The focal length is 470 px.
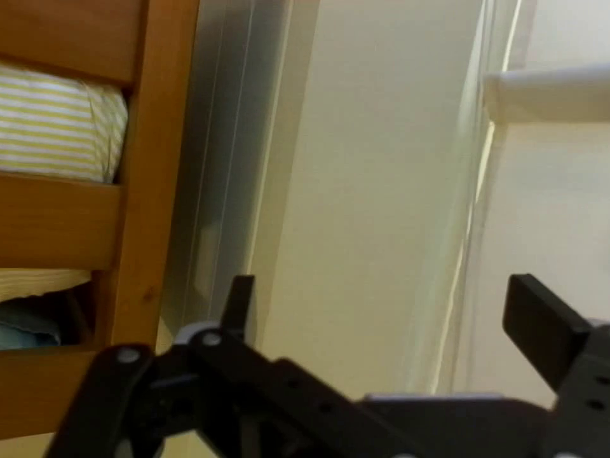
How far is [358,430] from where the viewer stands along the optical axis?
0.076 m

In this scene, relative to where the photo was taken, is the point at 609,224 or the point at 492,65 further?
the point at 492,65

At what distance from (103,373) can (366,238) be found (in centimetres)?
20.7

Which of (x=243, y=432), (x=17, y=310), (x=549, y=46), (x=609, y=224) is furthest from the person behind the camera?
(x=17, y=310)

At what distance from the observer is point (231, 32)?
0.532 m

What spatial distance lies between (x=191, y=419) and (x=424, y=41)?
9.19 inches

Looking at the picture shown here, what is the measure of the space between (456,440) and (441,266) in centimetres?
16.8

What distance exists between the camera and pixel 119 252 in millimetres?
392

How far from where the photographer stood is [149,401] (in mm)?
106

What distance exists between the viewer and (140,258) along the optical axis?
0.398 metres

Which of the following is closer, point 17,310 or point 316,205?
point 316,205

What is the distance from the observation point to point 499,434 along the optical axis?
3.40 inches

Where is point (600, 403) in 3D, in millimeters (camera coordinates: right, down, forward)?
(54, 32, 86)

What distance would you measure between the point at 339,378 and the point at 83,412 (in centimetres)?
23.1

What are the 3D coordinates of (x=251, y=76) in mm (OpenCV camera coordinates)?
(-55, -158, 481)

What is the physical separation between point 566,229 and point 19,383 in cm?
40.9

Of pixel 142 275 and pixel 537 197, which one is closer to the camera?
pixel 537 197

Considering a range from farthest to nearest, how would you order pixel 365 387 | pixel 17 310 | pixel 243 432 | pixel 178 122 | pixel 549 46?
pixel 17 310 → pixel 178 122 → pixel 365 387 → pixel 549 46 → pixel 243 432

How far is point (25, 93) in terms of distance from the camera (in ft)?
1.143

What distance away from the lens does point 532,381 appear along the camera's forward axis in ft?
0.683

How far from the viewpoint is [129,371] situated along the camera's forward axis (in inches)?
3.94

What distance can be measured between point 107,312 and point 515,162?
350 millimetres

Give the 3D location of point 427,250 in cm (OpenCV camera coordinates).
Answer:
(6.6, 1.2, 25.3)
